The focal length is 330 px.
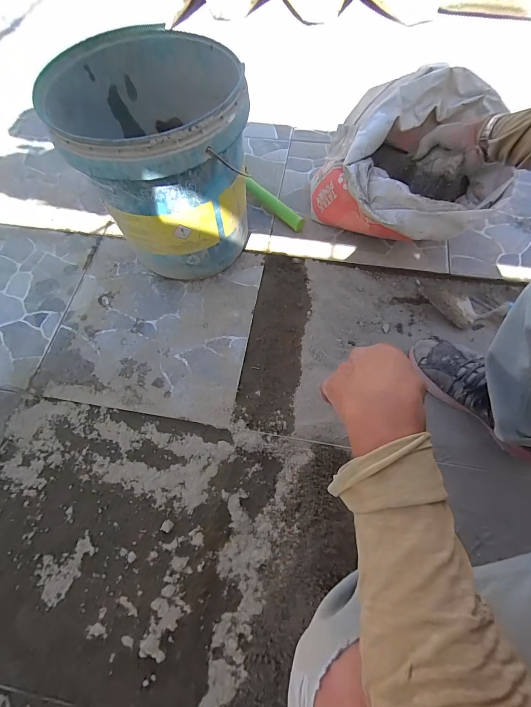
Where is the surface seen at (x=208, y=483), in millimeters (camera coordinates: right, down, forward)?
(-99, 228, 569)

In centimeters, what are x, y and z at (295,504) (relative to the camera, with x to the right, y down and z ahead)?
(4.9, 24.6, 53.0)

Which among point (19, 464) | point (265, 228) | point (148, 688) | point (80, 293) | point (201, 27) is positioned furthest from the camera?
point (201, 27)

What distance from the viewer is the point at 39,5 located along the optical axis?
1.267 m

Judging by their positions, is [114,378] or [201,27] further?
[201,27]

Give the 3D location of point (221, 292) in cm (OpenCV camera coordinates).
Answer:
(-9.7, -13.4, 71.9)

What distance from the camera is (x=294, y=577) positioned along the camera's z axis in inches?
18.80

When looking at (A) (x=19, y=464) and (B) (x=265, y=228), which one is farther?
(B) (x=265, y=228)

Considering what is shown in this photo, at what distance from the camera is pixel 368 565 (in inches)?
8.31

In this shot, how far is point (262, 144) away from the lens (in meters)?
0.914

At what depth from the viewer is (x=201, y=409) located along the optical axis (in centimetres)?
61.1

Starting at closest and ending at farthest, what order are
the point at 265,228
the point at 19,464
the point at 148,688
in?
the point at 148,688
the point at 19,464
the point at 265,228

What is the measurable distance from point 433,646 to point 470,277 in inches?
28.83

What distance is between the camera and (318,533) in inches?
19.15

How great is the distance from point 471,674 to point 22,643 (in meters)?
0.628

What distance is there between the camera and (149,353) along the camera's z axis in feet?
2.180

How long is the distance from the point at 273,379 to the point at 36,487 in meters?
0.463

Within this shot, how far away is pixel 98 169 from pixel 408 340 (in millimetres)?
624

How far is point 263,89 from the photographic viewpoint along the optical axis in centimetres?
143.5

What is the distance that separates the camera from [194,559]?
0.521m

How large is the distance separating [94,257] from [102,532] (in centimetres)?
58.5

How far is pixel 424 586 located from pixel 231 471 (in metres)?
0.427

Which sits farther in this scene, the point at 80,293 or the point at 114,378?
the point at 80,293
